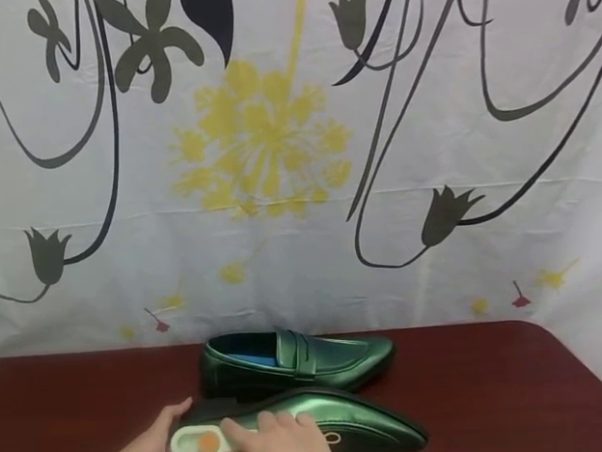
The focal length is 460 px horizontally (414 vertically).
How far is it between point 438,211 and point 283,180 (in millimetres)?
236

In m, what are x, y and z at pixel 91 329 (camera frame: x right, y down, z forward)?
(-0.352, 0.197, 0.725)

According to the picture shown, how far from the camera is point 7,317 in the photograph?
0.668 meters

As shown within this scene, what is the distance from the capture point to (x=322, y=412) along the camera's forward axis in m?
0.556

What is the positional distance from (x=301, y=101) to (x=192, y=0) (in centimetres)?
18.1

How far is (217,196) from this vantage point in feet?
2.108

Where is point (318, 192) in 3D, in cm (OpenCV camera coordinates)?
(2.2, -5.2, 67.1)

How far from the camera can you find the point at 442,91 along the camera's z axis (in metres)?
0.638

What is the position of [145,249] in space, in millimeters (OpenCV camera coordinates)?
(-233, 38, 667)

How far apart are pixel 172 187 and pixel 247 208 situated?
11.2cm

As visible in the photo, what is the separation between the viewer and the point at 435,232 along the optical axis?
748mm

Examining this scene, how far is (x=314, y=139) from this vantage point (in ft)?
2.030

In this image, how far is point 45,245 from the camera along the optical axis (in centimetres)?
61.3

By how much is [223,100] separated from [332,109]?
0.137 m

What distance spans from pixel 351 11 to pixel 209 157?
24.8cm

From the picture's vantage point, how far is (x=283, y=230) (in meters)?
0.696

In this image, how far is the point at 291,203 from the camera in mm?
676
